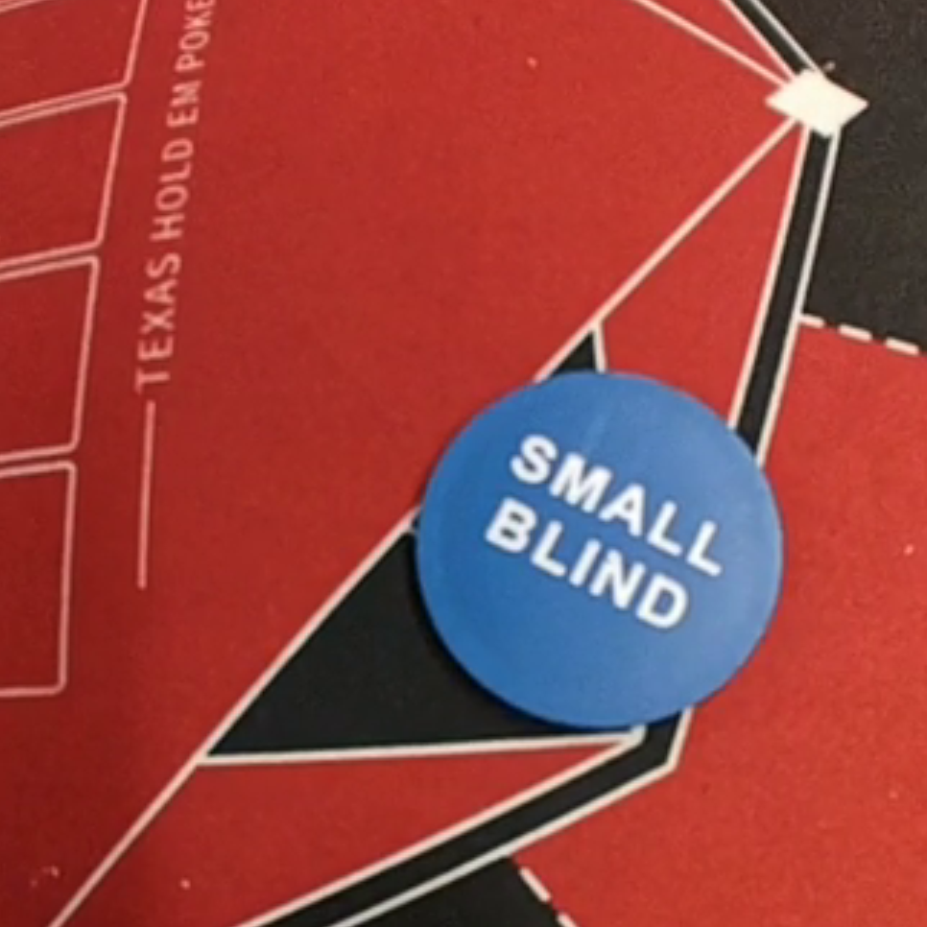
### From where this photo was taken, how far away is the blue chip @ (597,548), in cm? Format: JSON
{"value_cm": 12.6}

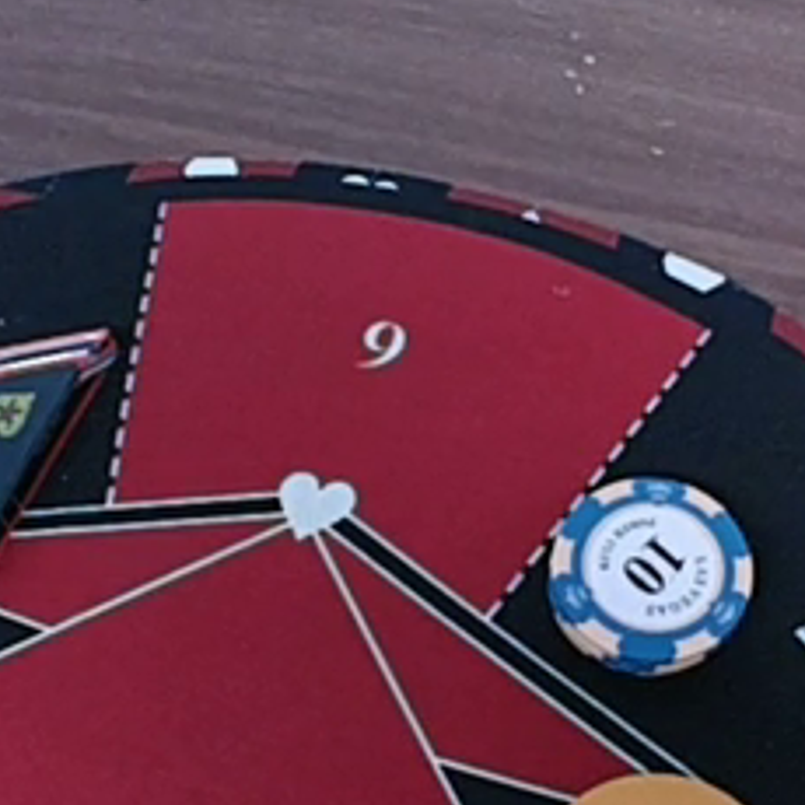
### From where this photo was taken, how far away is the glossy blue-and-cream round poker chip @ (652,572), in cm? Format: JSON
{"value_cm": 23.2}

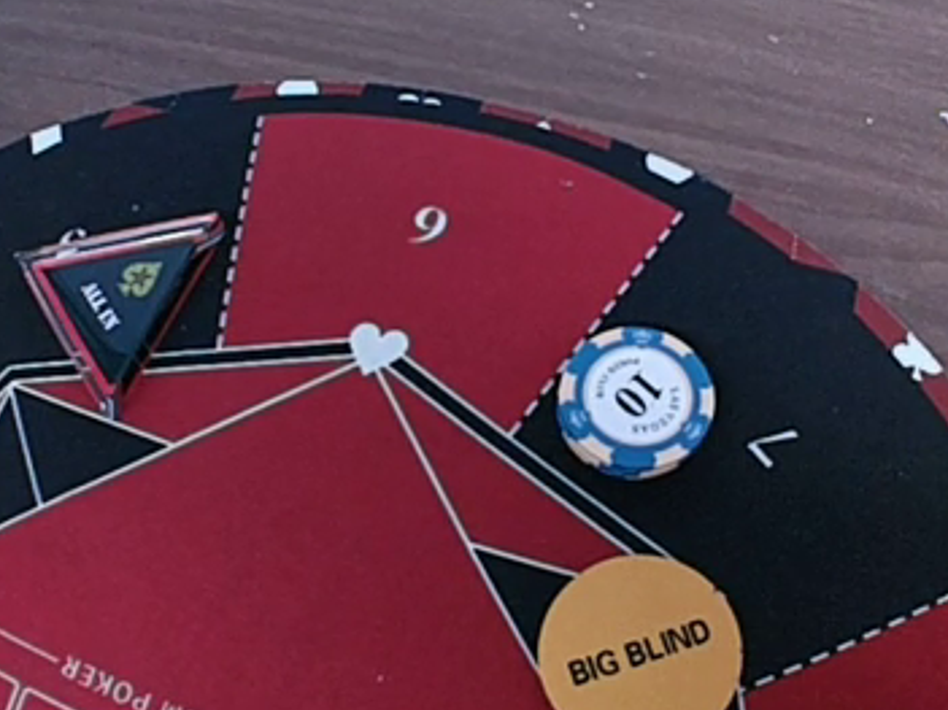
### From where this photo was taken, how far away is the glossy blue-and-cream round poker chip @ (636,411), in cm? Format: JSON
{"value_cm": 23.1}

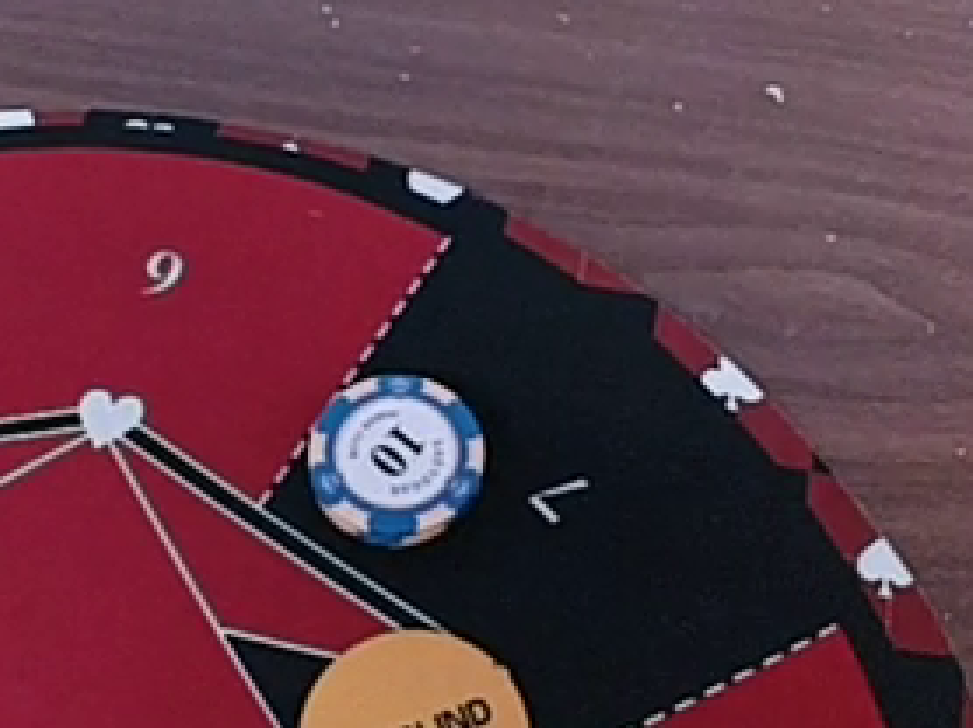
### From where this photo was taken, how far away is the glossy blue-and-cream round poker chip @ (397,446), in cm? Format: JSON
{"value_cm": 26.9}

